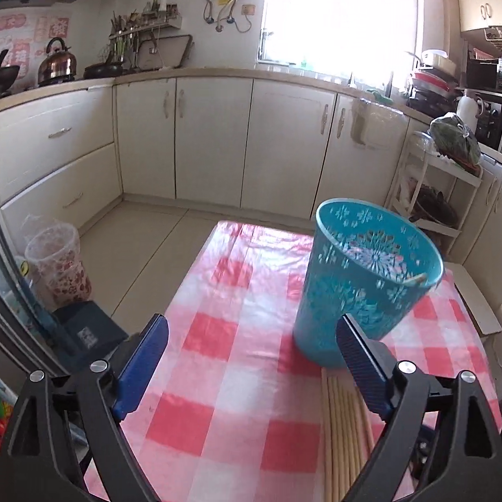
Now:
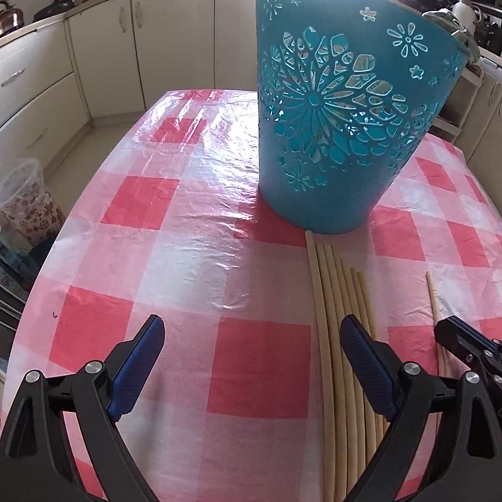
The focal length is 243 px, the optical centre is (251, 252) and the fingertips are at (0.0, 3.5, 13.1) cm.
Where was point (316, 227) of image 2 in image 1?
[328, 366]
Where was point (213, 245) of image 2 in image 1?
[264, 375]
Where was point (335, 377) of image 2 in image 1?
[332, 451]
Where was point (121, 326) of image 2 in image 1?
[205, 422]
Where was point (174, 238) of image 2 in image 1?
[238, 369]
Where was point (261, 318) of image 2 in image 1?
[292, 420]
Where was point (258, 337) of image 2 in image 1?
[290, 430]
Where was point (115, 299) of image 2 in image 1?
[199, 405]
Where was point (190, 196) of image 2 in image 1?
[246, 338]
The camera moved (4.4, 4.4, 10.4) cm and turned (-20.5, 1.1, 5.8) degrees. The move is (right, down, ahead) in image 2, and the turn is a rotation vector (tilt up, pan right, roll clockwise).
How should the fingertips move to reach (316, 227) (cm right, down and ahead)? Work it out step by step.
Match in image 1: (328, 366)
Lens distortion: too large to triangulate
Estimated depth ~ 16.8 cm
Right of the camera ~ 4.7 cm
Down from the camera ~ -1.7 cm
From the fingertips = (right, down, depth) - fingertips = (4.7, -1.7, 16.8) - (0.0, 3.5, 13.1) = (4.7, -5.2, 3.7) cm
If I closed now, would that point be between the fingertips? no
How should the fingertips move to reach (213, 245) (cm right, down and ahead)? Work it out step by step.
Match in image 1: (264, 375)
Lens distortion: too large to triangulate
Estimated depth ~ 16.2 cm
Right of the camera = (x - centre x) * depth / focal length = (213 - 251) * 16.2 / 243 = -2.5 cm
Down from the camera = (y - centre y) * depth / focal length = (245 - 252) * 16.2 / 243 = -0.5 cm
From the fingertips = (right, down, depth) - fingertips = (-2.5, -0.5, 16.2) - (0.0, 3.5, 13.1) = (-2.5, -4.0, 3.1) cm
If I closed now, would that point be between the fingertips? no
